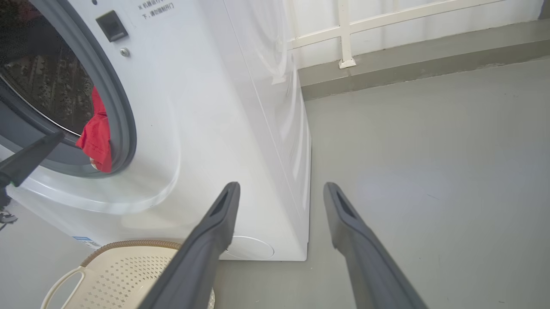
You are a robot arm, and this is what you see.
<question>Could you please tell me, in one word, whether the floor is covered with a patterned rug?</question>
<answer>No</answer>
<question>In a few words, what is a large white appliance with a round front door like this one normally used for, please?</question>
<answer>Washing clothes</answer>
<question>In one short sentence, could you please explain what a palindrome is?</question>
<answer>A palindrome is a word or phrase that reads the same forwards and backwards.</answer>
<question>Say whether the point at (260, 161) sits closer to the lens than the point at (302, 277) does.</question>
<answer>yes</answer>
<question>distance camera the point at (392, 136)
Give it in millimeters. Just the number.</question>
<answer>594</answer>
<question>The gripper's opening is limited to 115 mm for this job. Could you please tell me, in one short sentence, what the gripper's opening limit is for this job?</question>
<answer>The gripper's opening is limited to 115 mm.</answer>
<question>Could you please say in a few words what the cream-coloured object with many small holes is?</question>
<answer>A plastic laundry basket</answer>
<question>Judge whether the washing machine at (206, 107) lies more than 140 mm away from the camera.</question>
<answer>yes</answer>
